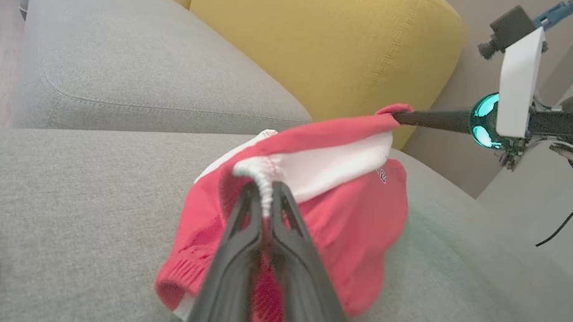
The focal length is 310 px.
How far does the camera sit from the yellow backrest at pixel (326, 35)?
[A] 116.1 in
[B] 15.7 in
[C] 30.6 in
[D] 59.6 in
C
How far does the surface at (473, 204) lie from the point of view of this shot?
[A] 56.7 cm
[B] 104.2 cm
A
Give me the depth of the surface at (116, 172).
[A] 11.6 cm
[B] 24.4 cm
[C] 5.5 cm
B
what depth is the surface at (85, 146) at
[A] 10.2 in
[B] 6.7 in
A
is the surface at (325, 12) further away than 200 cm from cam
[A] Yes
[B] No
B
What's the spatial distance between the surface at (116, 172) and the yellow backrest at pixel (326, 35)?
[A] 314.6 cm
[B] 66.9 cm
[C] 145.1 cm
B
